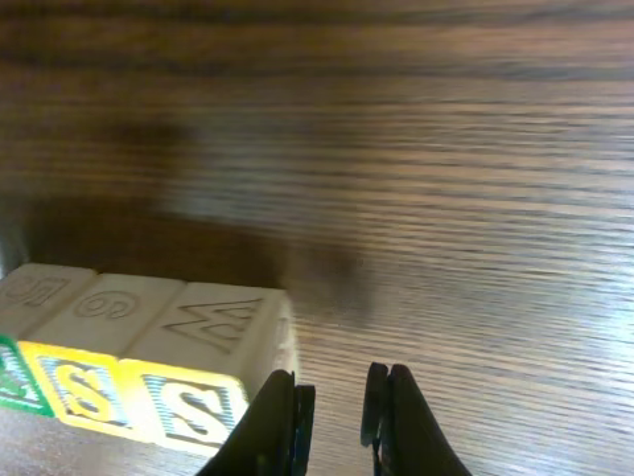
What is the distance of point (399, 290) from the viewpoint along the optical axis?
103 mm

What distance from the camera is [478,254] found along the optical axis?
0.093 m

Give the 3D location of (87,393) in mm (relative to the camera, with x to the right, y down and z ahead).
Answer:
(-56, 38, 104)

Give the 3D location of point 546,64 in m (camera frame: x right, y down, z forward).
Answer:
(0.039, -0.030, 0.073)

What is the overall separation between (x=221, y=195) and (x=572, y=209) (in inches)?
2.98

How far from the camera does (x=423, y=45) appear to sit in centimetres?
7.7

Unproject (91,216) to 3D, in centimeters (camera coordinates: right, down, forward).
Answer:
(-6.3, -0.6, 11.8)

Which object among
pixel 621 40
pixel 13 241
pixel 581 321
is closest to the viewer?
pixel 621 40

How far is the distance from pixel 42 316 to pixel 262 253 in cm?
5.9

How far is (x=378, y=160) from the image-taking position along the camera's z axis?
0.089 meters

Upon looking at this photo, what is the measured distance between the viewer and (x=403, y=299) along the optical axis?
10.4 cm

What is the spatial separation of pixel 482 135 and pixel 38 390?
0.123m

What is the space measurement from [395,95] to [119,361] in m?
0.081

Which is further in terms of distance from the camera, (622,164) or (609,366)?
(609,366)

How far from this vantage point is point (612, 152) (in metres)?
0.077

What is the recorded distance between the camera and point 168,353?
0.310 ft

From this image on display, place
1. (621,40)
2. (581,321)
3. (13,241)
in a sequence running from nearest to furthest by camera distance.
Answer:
(621,40)
(581,321)
(13,241)

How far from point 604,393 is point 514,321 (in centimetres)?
2.9

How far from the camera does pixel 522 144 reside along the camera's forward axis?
0.080 metres

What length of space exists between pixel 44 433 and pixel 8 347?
11.7cm

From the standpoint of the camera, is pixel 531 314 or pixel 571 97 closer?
pixel 571 97

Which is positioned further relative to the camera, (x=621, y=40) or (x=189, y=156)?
(x=189, y=156)

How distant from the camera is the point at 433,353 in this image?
0.109 meters
